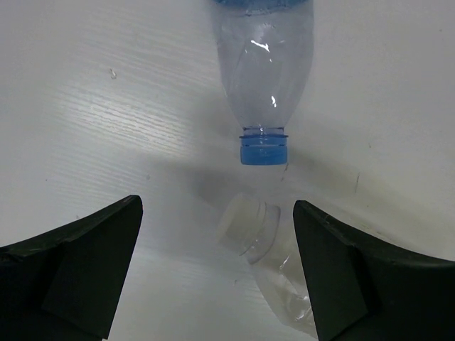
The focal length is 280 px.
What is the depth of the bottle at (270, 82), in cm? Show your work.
Physical size ≈ 6.6 cm
Edge pixels: (222, 82), (305, 82)
Apparent size = 305 − 222 = 83 px
Depth = focal length × physical size / apparent size = 280 × 6.6 / 83 = 22.3 cm
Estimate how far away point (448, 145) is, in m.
0.242
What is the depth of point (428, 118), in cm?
23.7
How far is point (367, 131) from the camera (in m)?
0.233
